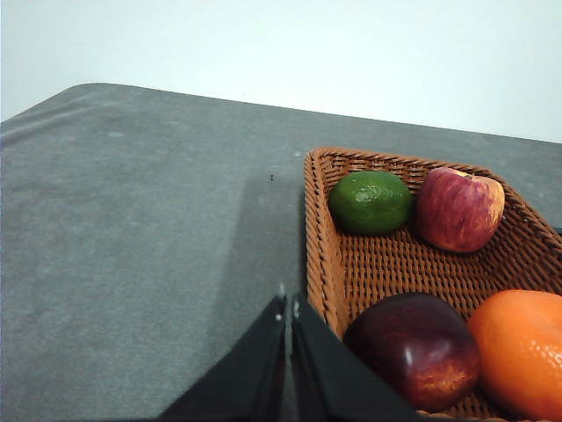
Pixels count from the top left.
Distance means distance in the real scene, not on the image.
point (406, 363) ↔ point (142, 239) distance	24 centimetres.
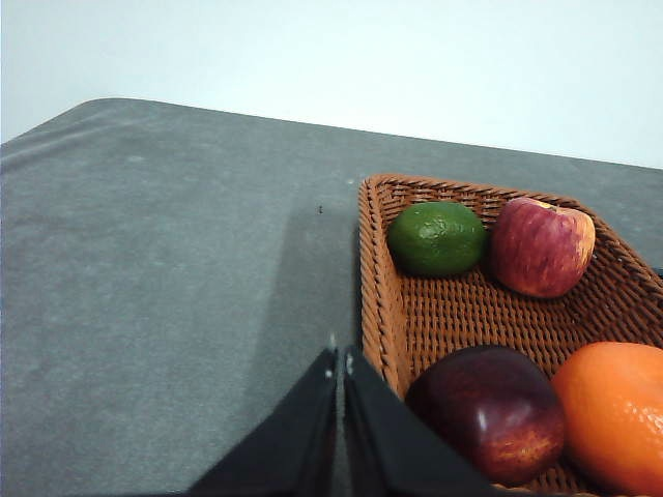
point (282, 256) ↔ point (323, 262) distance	4 centimetres.
